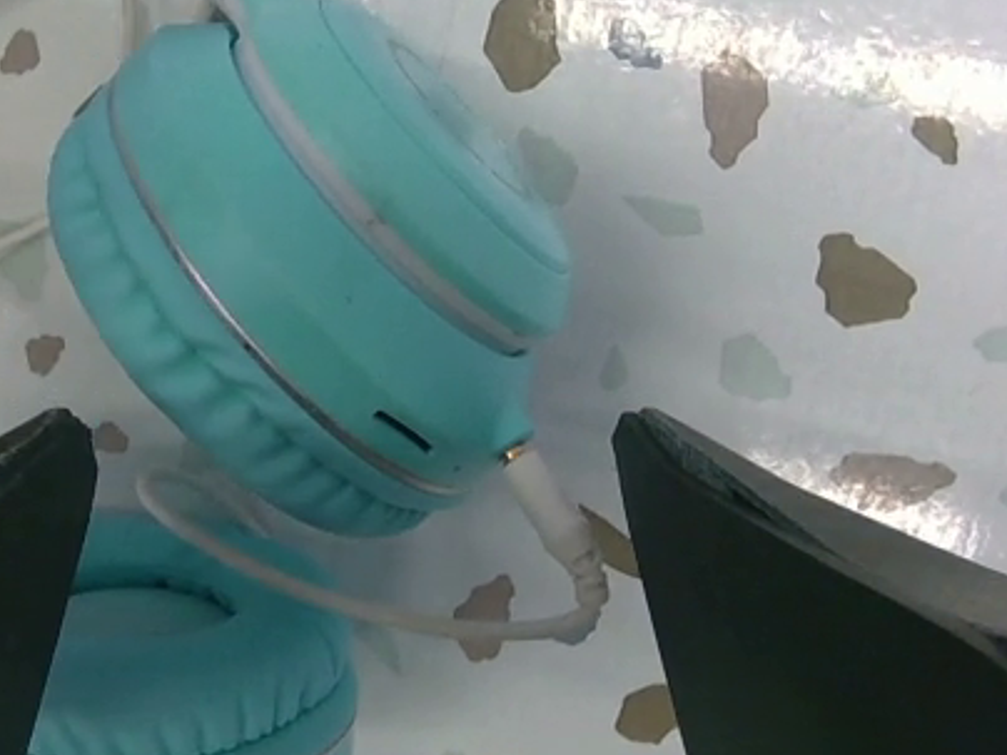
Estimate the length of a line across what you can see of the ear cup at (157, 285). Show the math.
Real size ≈ 7.0 cm
Endpoints: (57, 153), (343, 531)
Size in pixels = sqrt((343 - 57)^2 + (531 - 153)^2) = 474 px
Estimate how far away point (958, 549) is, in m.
0.18
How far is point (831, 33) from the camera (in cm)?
17.5
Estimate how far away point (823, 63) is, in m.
0.18
